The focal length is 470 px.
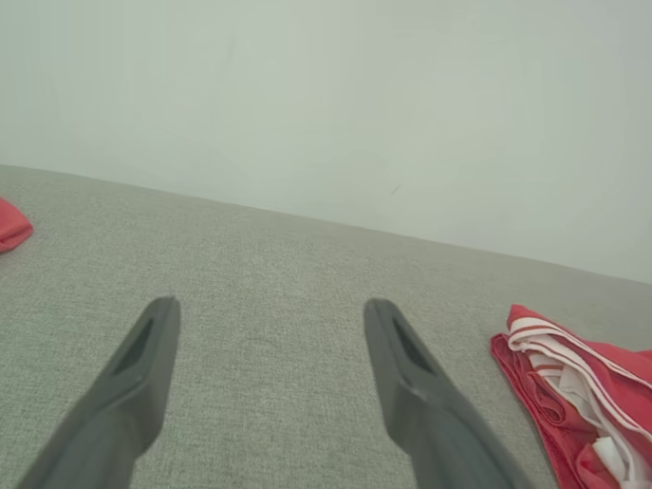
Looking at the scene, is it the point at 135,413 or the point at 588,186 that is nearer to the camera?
the point at 135,413

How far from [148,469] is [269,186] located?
1.695ft

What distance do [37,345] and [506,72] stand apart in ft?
2.101

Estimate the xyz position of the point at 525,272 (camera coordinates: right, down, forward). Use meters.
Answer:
(0.198, 0.030, 0.492)

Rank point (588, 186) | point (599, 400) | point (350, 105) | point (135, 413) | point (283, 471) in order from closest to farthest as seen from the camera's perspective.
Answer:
1. point (135, 413)
2. point (283, 471)
3. point (599, 400)
4. point (350, 105)
5. point (588, 186)

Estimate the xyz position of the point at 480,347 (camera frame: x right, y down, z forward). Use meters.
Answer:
(0.107, 0.072, 0.332)

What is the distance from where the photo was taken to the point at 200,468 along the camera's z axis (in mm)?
191

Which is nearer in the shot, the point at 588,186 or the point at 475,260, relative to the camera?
the point at 475,260

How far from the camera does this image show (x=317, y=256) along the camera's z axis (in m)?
0.391

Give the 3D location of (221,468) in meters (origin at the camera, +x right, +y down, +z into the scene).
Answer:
(-0.046, 0.101, 0.194)

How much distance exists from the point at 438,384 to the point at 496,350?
0.268 m

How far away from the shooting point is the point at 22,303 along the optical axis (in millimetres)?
247

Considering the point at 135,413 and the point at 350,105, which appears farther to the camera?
the point at 350,105

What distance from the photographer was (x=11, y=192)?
14.75 inches

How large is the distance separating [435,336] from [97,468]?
0.951 feet

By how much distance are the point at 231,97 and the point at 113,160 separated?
18.3cm

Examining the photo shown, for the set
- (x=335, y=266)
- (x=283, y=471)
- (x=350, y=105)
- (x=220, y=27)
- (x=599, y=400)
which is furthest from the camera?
(x=350, y=105)

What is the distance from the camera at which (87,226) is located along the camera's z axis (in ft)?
1.131

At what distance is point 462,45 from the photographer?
0.634 meters

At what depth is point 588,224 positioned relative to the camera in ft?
2.536

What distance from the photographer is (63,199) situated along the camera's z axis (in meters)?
0.381

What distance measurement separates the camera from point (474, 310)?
0.380 m

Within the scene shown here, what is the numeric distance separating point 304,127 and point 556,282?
35.7cm
